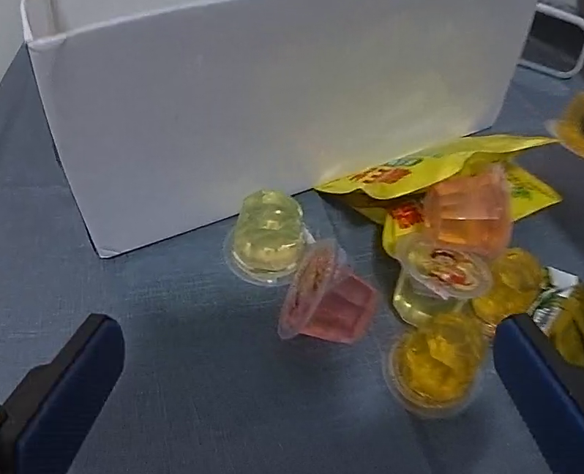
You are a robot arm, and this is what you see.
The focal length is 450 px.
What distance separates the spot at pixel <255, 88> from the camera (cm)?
18.3 cm
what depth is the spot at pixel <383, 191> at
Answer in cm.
20.4 cm
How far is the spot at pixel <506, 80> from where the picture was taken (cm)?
27.4 cm
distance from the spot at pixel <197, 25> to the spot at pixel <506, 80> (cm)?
22.5 cm
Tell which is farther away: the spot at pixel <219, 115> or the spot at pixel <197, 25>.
the spot at pixel <219, 115>
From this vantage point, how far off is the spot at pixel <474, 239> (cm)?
18.7 cm
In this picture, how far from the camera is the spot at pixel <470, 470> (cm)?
16.0 cm
